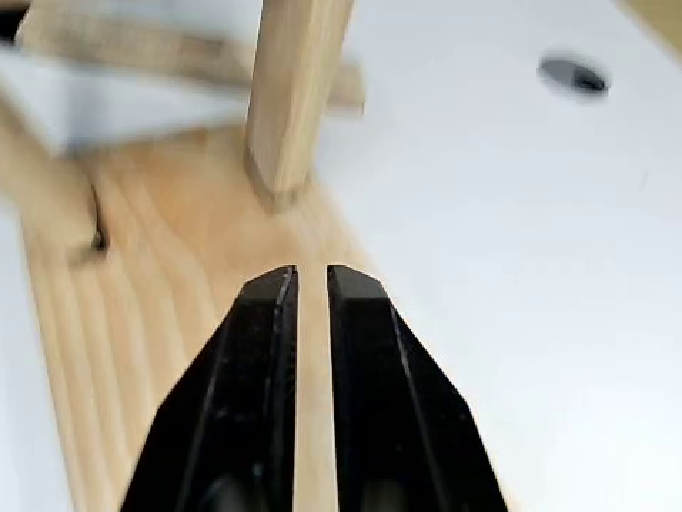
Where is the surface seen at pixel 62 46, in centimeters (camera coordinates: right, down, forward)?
(-19.0, -14.3, 28.5)

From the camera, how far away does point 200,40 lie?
12.30 inches

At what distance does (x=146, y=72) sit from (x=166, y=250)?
16.0 centimetres

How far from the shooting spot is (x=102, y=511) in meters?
0.15

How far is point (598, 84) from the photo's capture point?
0.39 meters

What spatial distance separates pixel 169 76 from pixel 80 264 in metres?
0.16

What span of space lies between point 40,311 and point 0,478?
6.9cm

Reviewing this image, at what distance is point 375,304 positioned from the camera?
7.8cm

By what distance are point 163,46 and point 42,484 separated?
0.910ft

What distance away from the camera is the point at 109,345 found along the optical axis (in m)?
0.17

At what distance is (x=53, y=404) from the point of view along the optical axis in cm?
16.9

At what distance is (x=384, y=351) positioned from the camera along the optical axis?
0.225ft

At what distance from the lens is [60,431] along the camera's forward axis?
16.5 cm

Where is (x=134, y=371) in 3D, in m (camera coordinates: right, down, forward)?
(-0.085, 0.047, 0.171)

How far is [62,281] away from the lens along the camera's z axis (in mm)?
193

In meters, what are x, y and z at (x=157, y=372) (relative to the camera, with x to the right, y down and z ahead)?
(-0.075, 0.048, 0.172)

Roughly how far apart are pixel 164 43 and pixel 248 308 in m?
0.30
